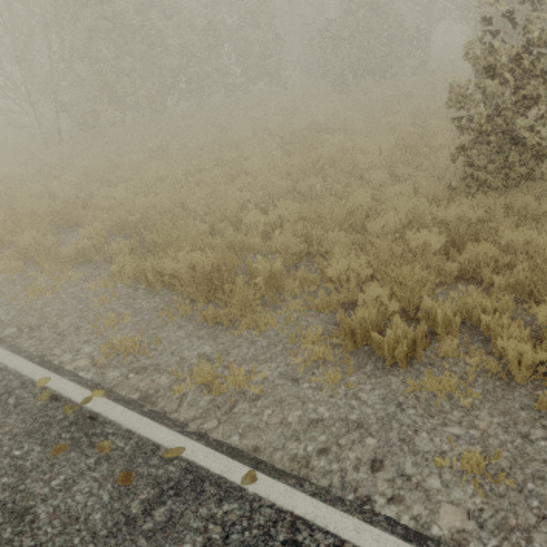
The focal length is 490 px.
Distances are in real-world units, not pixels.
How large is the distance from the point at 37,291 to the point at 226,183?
450cm

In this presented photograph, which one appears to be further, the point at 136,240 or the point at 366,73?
the point at 366,73

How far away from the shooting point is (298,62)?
94.5 ft

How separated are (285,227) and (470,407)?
4.16 meters

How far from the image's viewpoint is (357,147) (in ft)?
36.9

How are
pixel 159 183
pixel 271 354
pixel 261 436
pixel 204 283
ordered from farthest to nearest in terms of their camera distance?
pixel 159 183
pixel 204 283
pixel 271 354
pixel 261 436

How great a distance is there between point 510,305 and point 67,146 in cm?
1550

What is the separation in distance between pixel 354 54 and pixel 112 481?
63.9 feet

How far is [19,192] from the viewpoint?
33.2 ft

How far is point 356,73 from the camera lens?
21.1 m

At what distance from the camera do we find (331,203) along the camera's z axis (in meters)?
8.58

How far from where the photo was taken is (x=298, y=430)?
13.7 feet

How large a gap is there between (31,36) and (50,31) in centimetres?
136

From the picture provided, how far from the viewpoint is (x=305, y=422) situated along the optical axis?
4240mm

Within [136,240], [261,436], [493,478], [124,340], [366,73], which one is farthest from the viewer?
[366,73]

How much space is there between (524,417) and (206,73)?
20.7 m

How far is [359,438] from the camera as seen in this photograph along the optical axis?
13.1ft

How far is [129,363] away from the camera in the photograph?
5.38m

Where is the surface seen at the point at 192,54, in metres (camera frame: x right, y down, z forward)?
(-3.09, -8.46, 18.91)

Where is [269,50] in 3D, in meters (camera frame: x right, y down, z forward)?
(-0.13, -9.79, 21.23)

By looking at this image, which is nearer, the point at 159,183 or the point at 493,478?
the point at 493,478

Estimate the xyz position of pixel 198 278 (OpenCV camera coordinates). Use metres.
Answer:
(-0.87, 0.05, 5.95)

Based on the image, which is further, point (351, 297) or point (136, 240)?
point (136, 240)
